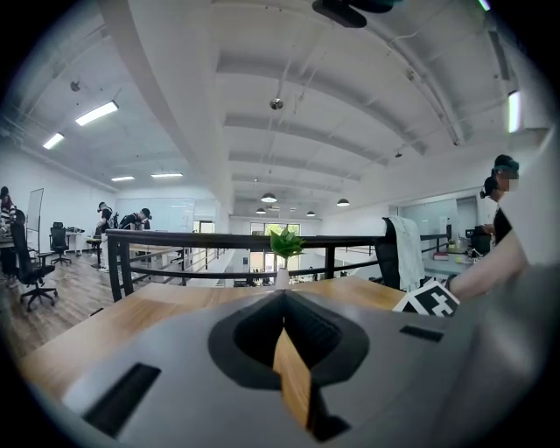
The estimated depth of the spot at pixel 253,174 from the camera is 502.9cm.
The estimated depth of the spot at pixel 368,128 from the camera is 245.7cm.
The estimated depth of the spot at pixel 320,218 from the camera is 616.9cm.
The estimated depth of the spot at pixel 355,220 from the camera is 519.4cm.
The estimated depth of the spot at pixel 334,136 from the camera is 304.2cm.
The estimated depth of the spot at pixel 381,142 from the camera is 282.7cm.
